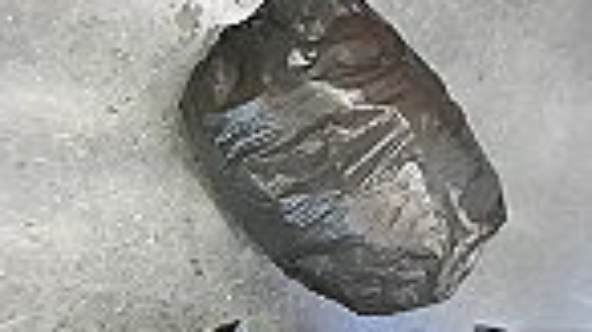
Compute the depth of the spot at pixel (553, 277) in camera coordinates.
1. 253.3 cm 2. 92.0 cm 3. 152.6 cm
2
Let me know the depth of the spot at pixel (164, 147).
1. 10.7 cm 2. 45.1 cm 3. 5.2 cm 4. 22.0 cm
2
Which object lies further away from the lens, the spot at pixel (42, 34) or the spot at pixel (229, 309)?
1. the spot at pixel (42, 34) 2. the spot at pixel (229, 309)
2
